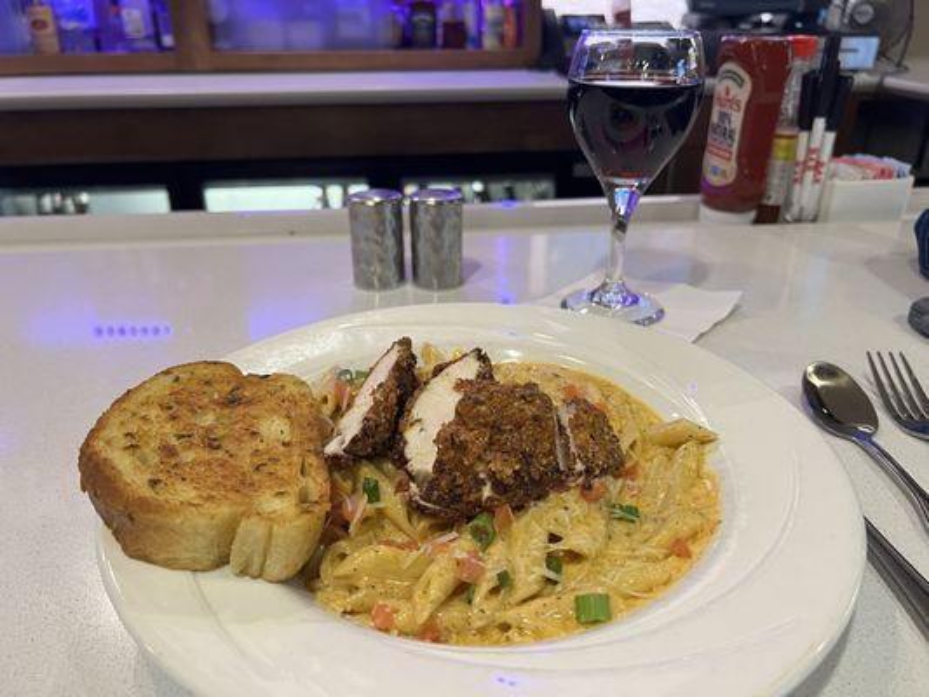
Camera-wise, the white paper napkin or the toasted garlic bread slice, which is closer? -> The toasted garlic bread slice
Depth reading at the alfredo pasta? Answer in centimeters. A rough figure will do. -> ~47 cm
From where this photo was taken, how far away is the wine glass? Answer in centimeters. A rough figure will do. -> ~62 cm
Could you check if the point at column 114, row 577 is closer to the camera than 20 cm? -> No
